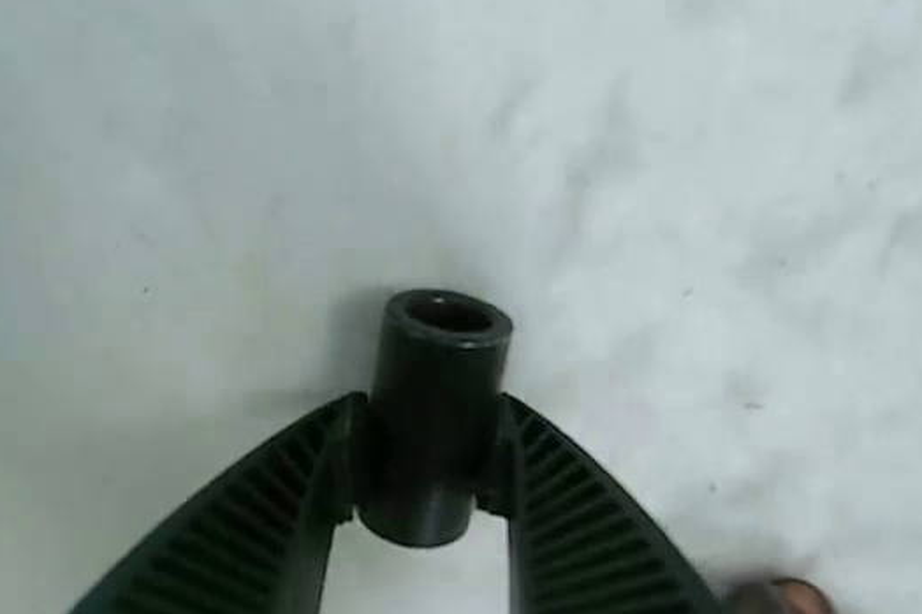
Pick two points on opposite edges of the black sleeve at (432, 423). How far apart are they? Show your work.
True size ≈ 4.4 cm
Opposite edges: (415, 545), (451, 291)
Size in pixels = √((451 - 415)² + (545 - 291)²) = 257 px
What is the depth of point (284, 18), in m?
0.128
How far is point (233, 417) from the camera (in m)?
0.152
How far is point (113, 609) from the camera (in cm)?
9.0
